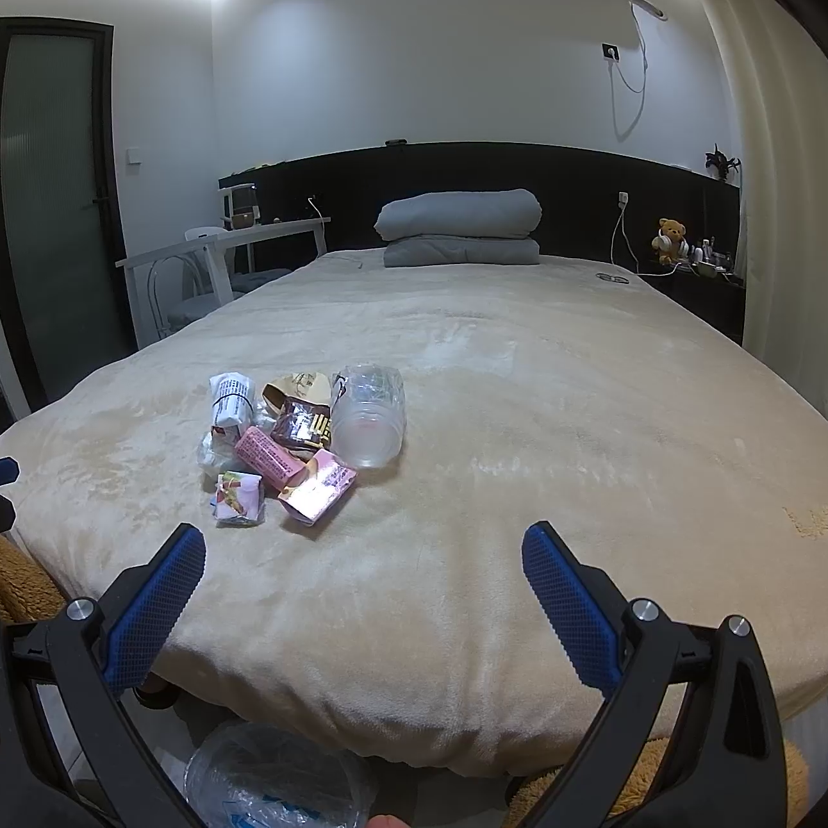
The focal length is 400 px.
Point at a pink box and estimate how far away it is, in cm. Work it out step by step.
Position in the image: (327, 482)
Edge pixels: (292, 515), (339, 463)
Size in pixels = sqrt((339 - 292)**2 + (515 - 463)**2) = 70 px
Actual size ~ 5.9 cm
Depth = focal length * actual size / size in pixels = 400 * 5.9 / 70 = 33.7 cm
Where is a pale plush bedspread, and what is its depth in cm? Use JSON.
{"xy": [570, 398], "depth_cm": 44.2}
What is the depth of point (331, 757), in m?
0.426
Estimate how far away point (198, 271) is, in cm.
177.5
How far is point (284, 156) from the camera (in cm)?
186.2
